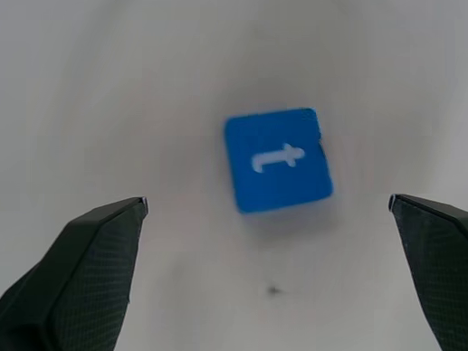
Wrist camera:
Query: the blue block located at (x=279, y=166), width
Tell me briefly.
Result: Approximately 3.3 cm.
